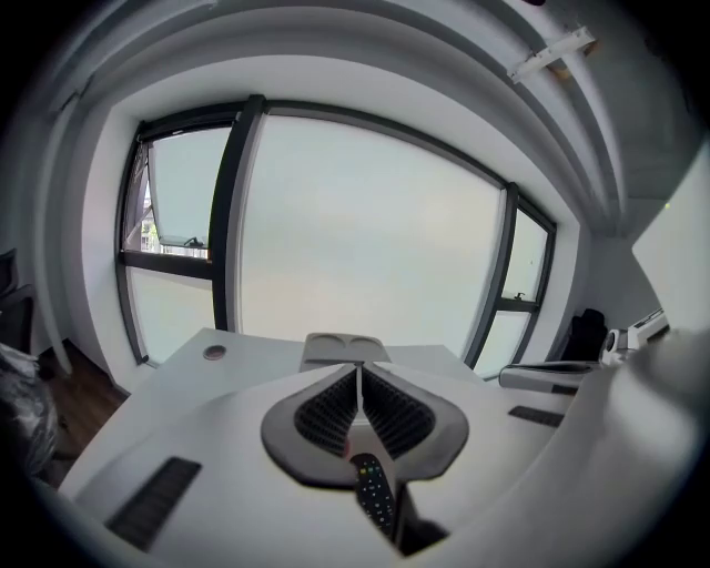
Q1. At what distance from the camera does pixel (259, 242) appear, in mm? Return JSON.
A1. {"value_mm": 730}

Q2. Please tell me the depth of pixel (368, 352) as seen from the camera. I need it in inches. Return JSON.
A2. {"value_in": 14.7}

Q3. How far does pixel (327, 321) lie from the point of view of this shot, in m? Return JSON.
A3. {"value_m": 0.881}

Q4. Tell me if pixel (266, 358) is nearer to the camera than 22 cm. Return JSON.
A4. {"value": false}

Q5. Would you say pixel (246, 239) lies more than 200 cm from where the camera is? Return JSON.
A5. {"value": false}

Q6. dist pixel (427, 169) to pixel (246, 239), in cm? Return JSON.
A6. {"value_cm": 102.7}

